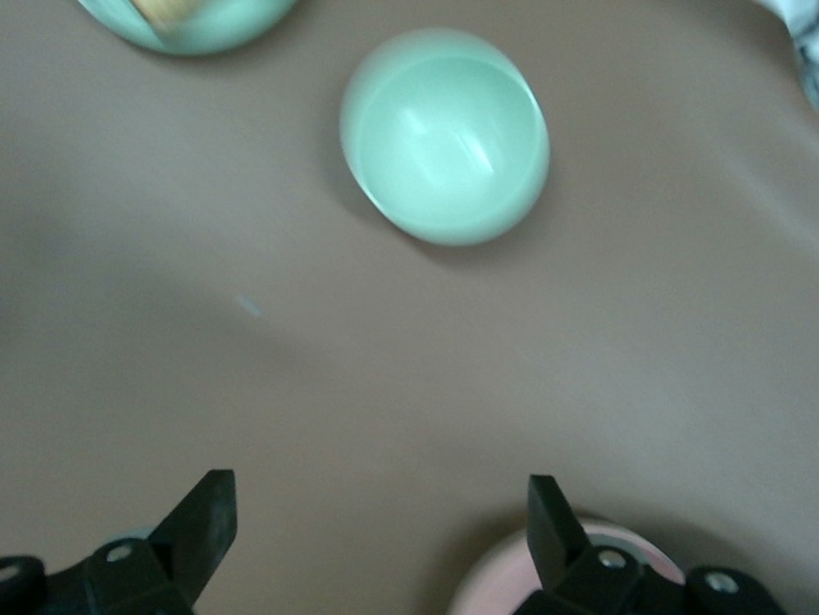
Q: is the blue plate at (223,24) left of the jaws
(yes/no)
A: yes
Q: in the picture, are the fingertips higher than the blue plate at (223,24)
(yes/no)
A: no
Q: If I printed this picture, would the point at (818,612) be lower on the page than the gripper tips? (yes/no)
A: yes
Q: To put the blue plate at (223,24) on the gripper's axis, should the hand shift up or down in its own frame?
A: up
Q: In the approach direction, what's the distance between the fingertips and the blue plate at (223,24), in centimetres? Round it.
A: 22
